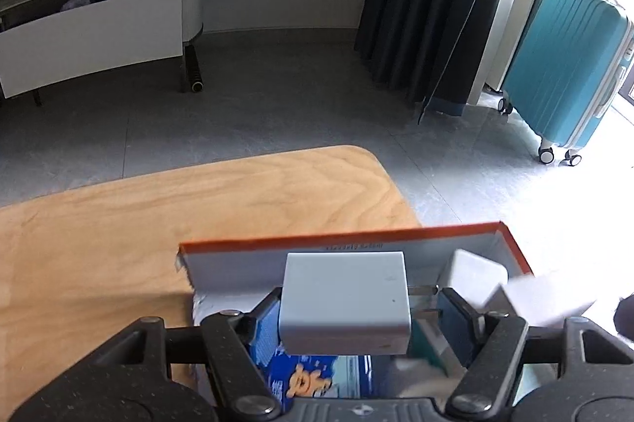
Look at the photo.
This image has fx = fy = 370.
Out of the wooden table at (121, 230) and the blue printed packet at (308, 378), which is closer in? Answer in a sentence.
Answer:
Of the wooden table at (121, 230) and the blue printed packet at (308, 378), the shallower in depth is the blue printed packet.
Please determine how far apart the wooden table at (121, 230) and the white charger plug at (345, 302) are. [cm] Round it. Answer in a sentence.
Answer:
The estimated distance from the white charger plug at (345, 302) to the wooden table at (121, 230) is 22 cm.
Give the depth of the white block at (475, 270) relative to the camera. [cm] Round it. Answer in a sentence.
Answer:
From the lens, the white block at (475, 270) is about 21 cm away.
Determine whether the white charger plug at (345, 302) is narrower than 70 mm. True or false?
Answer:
True.
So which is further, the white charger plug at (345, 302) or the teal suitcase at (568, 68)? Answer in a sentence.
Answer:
Out of the white charger plug at (345, 302) and the teal suitcase at (568, 68), the one further from the camera is the teal suitcase.
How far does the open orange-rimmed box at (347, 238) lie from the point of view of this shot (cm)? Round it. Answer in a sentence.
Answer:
The depth of the open orange-rimmed box at (347, 238) is 23 cm.
